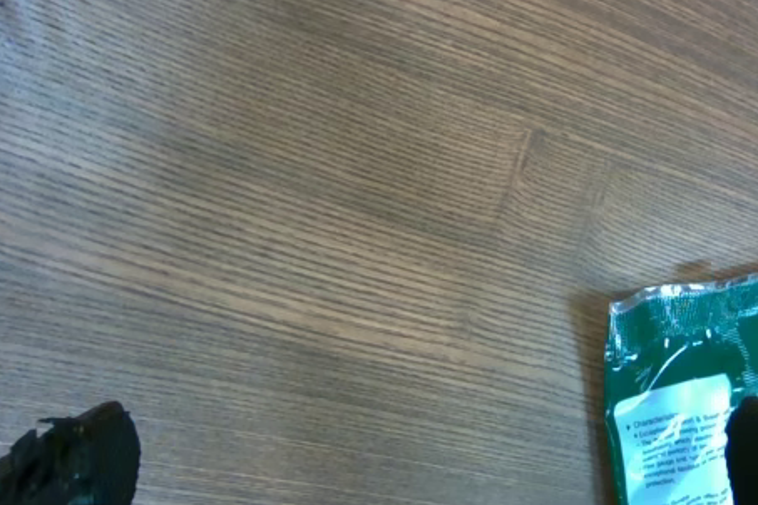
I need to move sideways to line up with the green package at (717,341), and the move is 11 cm right.
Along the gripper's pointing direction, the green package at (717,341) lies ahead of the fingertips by 11 cm.
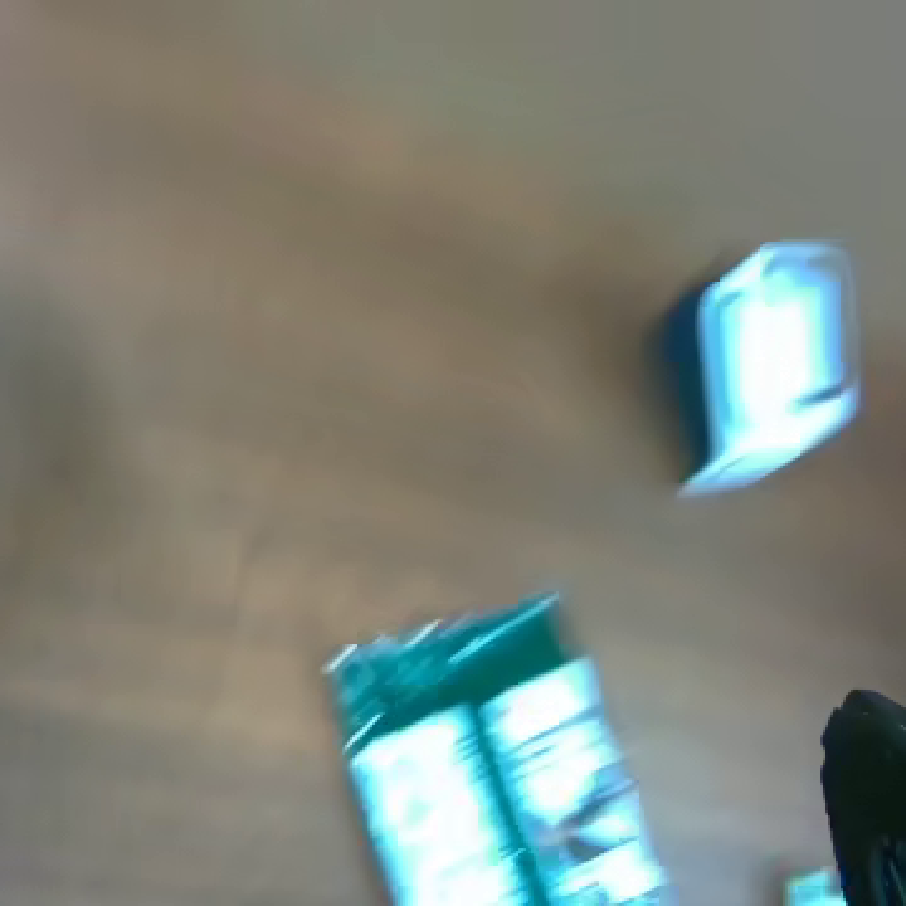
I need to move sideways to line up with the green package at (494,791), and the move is 4 cm right.
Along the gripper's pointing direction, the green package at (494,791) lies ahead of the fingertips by 20 cm.
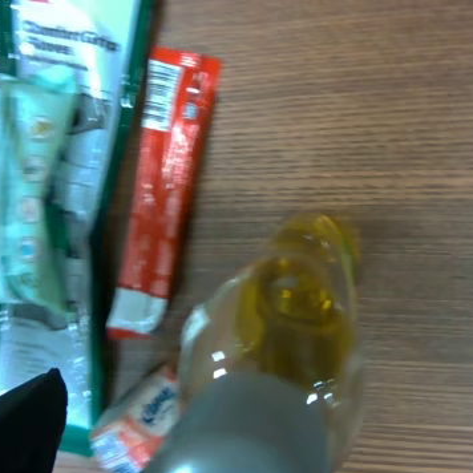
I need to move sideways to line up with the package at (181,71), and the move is 5 cm left.
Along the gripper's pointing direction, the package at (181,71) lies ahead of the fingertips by 15 cm.
